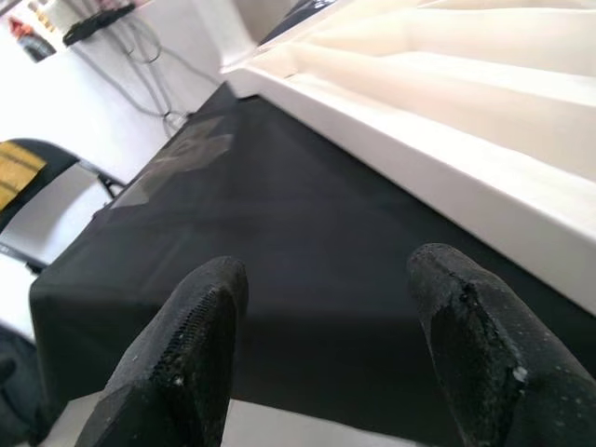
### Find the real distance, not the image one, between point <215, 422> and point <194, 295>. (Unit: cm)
~2.4 cm

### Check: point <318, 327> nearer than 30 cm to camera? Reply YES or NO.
YES

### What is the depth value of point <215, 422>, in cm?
I'd say 7.1 cm.

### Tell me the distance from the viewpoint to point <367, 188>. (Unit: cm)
Looks like 24.7 cm.

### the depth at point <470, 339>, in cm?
Around 6.9 cm.

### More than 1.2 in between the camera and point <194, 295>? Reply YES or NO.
YES

